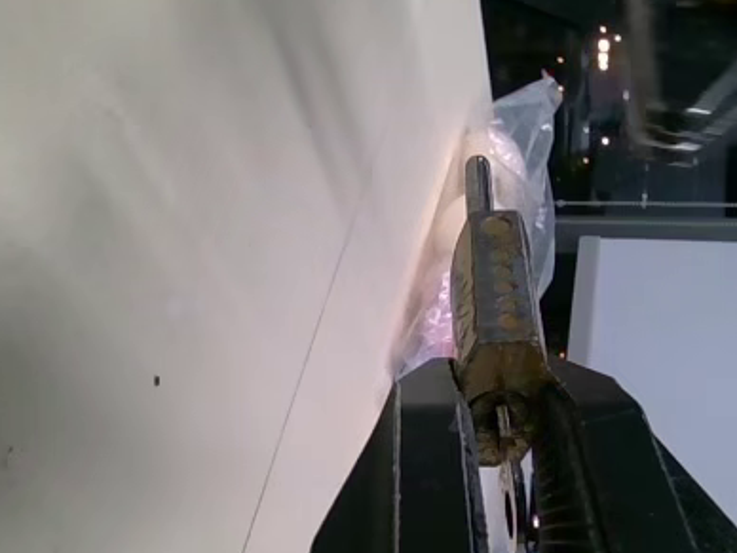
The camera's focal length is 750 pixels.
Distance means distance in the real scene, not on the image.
### How far are point (255, 111) and point (263, 166) from each other?
~0.7 inches

### Depth to point (263, 166), please.
~9.9 inches

### Work out how far point (152, 390) is from the camera's viewpoint.
~7.5 inches

### What's the range from the camera to point (696, 67)?
~3.9 inches

